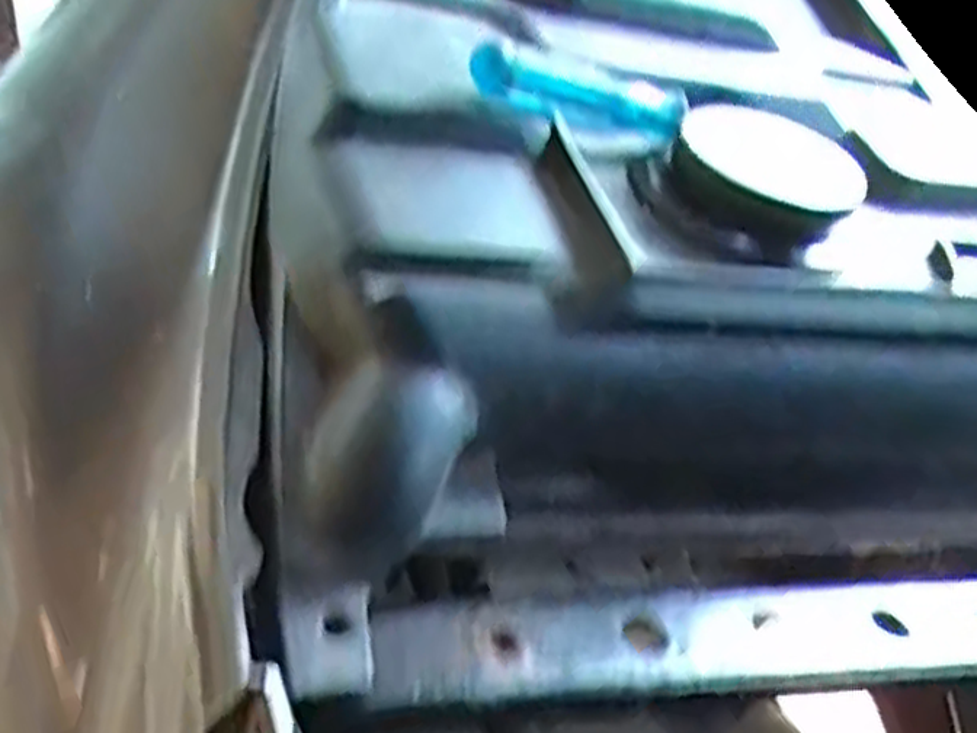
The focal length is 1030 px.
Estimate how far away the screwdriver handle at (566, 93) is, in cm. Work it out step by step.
Opposite edges: (469, 60), (680, 123)
True size ≈ 6.3 cm
Size in pixels = √((680 − 469)² + (123 − 60)²) = 220 px
Distance from the camera = focal length × true size ÷ size in pixels = 1030 × 6.3 ÷ 220 = 29.5 cm
